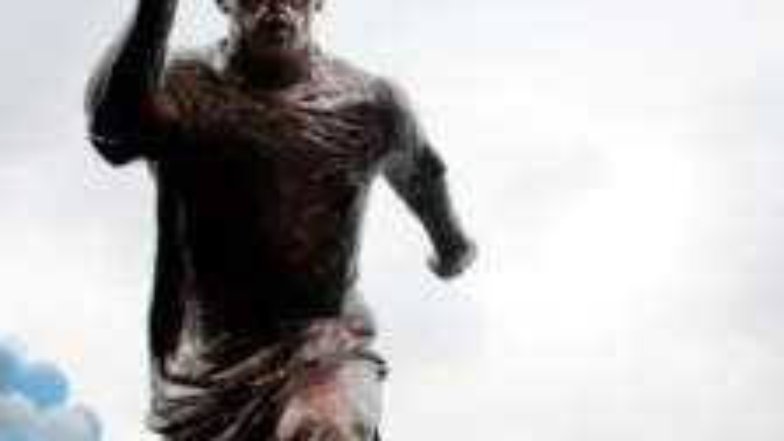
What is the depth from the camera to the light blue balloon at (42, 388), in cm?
735.5
